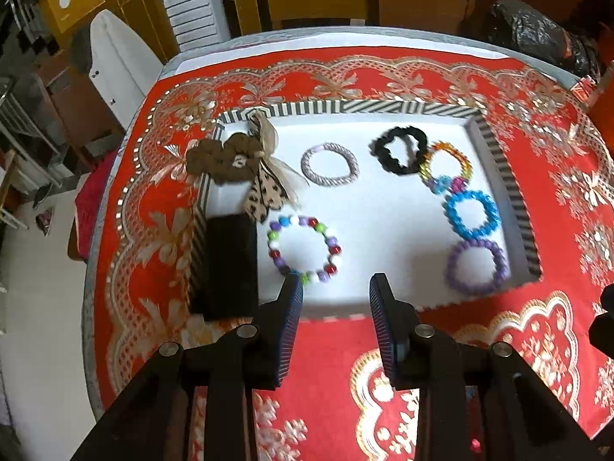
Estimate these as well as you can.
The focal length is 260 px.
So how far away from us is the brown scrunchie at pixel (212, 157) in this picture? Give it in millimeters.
234 millimeters
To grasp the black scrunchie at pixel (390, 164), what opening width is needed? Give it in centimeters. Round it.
6 centimeters
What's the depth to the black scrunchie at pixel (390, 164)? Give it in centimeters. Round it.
28 centimeters
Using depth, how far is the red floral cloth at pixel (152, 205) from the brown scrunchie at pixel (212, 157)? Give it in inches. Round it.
5 inches
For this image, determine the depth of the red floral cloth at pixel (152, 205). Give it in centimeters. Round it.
26 centimeters
